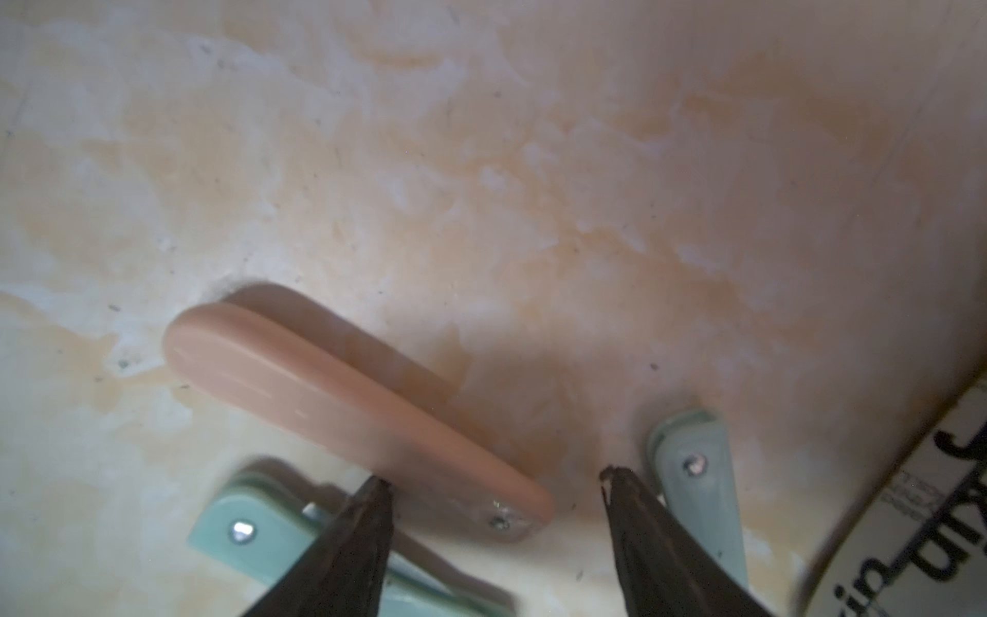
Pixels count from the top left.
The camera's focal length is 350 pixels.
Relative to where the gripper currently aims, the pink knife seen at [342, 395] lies 3.6 centimeters to the left and 3.4 centimeters up.
